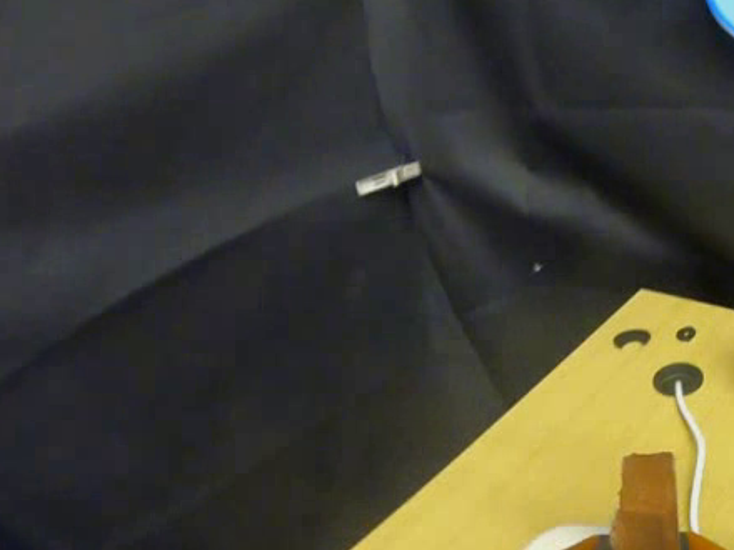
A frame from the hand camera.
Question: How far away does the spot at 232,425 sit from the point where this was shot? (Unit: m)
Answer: about 0.700 metres

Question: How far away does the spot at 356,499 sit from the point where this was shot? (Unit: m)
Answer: about 0.791 metres

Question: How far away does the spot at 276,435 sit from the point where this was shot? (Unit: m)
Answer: about 0.731 metres

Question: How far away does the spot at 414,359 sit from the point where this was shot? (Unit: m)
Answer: about 0.841 metres

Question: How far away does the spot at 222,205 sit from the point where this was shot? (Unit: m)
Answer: about 0.679 metres

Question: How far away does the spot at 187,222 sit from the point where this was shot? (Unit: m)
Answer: about 0.657 metres

